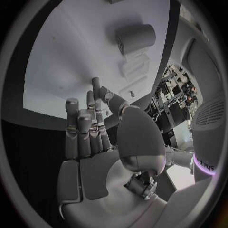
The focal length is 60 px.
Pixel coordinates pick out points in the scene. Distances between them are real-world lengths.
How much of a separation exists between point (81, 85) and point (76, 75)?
26 millimetres

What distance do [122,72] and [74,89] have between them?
121mm

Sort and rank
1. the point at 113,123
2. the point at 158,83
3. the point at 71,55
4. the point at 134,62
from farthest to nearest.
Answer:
1. the point at 113,123
2. the point at 158,83
3. the point at 134,62
4. the point at 71,55

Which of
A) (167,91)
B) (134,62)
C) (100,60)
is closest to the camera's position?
(100,60)

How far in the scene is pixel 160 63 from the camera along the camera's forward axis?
0.495 feet

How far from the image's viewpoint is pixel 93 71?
115 millimetres

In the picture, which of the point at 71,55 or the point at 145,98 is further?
the point at 145,98

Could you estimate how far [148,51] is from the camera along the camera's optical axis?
0.111m

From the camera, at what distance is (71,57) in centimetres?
7.3

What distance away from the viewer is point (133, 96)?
222 millimetres

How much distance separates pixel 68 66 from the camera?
0.269 ft

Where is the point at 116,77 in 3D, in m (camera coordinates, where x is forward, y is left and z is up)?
(0.157, -0.012, 0.077)

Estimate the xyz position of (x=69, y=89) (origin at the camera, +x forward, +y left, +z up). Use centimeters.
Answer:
(12.1, 9.7, 4.3)

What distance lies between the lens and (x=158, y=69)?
0.171 m

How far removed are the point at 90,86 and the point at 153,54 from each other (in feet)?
0.590

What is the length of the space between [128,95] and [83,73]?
0.620 ft

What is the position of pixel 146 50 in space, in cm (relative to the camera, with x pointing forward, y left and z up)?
(10.7, -8.1, 11.8)

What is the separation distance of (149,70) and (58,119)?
1.236ft

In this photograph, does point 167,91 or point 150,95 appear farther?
point 167,91

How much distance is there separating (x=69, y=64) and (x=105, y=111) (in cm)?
24.0

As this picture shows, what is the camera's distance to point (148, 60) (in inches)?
4.94

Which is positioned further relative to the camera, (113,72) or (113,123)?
(113,123)
